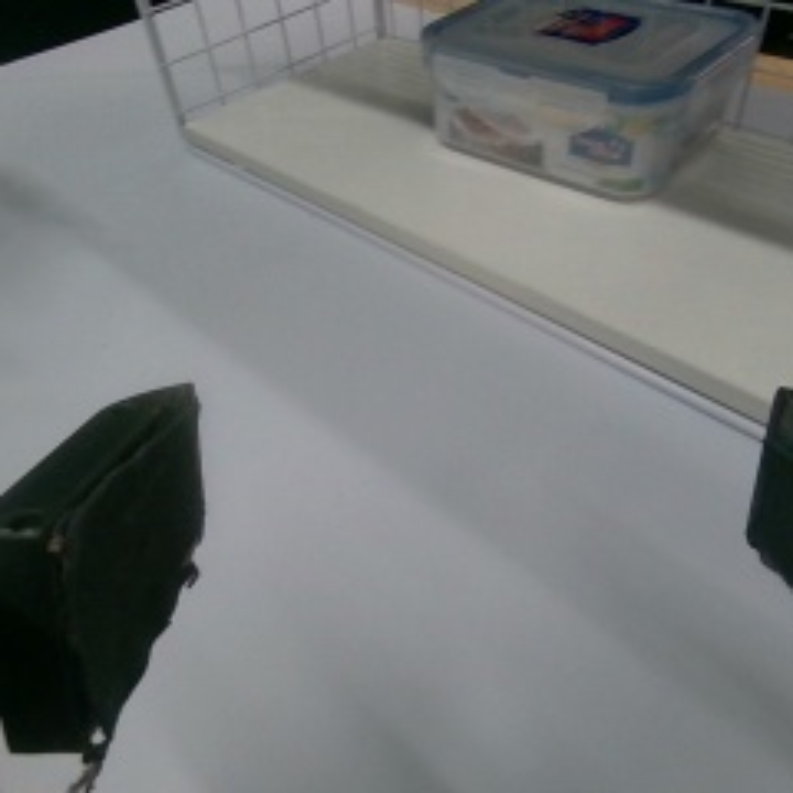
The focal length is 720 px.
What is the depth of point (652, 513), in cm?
20.3
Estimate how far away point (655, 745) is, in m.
0.160
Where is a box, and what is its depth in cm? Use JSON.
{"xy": [583, 87], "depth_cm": 26.5}
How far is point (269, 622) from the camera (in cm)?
18.9
